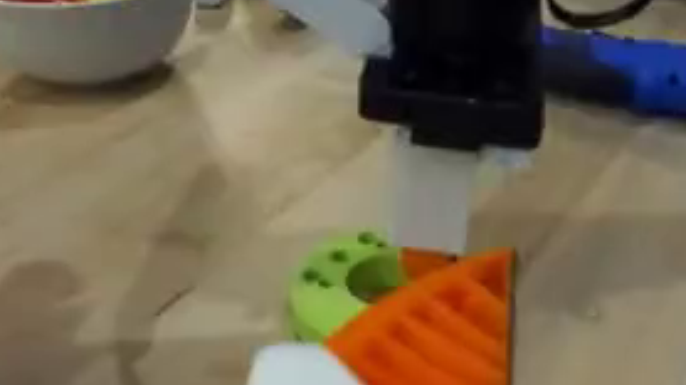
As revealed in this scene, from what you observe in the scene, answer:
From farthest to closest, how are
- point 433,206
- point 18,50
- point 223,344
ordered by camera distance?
point 18,50 → point 223,344 → point 433,206

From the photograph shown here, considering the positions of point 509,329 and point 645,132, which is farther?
point 645,132

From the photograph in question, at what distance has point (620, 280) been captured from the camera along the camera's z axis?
441 mm

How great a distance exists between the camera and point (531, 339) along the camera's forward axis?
0.408m

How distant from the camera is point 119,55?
0.612 meters

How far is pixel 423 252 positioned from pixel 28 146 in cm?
30.8

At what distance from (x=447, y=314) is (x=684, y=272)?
317 mm

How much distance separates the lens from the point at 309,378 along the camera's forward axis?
147 millimetres

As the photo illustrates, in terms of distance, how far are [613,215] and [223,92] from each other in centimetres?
28.0

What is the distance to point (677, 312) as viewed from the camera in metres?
0.417

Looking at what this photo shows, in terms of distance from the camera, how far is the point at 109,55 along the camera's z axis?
607 millimetres

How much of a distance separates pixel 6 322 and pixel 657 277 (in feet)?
1.027

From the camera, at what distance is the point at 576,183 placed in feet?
1.694

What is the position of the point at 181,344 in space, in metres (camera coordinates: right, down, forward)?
(-0.072, 0.069, 0.420)

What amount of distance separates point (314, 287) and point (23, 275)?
0.496 ft

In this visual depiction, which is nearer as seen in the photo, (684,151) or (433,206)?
(433,206)

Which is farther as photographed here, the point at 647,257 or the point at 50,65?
the point at 50,65

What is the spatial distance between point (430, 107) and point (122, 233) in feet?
0.786

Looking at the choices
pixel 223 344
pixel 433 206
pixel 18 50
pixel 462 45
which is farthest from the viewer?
pixel 18 50

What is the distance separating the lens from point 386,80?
0.317 metres

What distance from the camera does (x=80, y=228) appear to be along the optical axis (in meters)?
0.502

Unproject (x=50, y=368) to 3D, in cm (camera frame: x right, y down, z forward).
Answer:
(-12.5, 7.7, 41.1)

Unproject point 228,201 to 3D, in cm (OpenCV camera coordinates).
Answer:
(-6.2, 0.5, 51.7)
